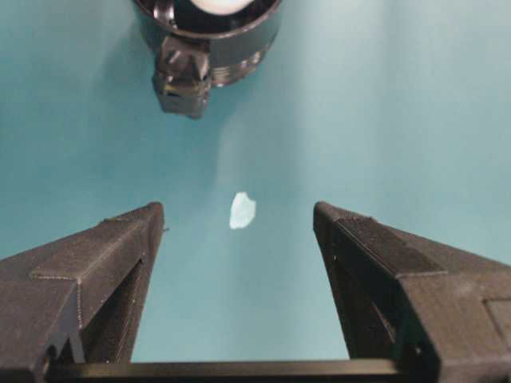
From where the picture was taken, the small pale paper scrap at (x=242, y=210) is about 0.258 m away.
The physical width of the small pale paper scrap at (x=242, y=210) comes out to 0.013 m.
The actual length of the small pale paper scrap at (x=242, y=210) is close to 0.019 m.
The holder at (x=215, y=48) is at a depth of 0.213 m.
